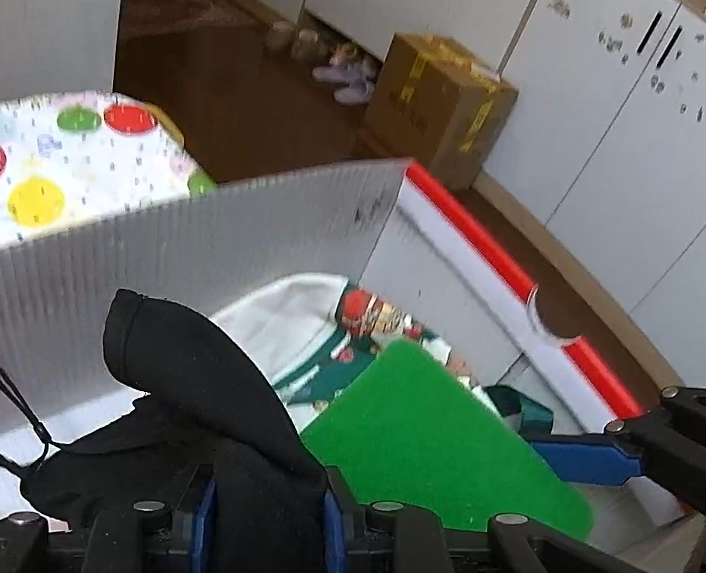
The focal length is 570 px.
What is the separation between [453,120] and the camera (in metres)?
1.649

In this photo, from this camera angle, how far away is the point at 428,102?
1688 mm

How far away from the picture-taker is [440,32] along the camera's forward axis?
188.3 centimetres

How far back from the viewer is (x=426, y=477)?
17.8 cm

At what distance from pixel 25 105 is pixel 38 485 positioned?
0.350 m

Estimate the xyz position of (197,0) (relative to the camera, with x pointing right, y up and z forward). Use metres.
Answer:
(-0.713, 1.441, 2.495)

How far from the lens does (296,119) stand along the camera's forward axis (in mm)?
1962

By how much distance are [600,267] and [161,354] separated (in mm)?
1795

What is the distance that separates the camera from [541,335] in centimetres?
23.6

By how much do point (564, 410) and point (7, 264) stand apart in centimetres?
22.7

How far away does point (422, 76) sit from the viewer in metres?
1.667

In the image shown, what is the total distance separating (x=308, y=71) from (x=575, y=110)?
1.142 metres

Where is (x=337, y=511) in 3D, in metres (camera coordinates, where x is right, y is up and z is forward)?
(-0.002, -0.045, 0.109)

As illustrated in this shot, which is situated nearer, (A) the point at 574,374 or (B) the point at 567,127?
(A) the point at 574,374

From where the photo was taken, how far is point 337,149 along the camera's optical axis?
1.906 metres

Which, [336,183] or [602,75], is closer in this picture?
[336,183]

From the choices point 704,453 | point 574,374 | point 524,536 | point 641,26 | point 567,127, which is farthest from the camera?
point 567,127
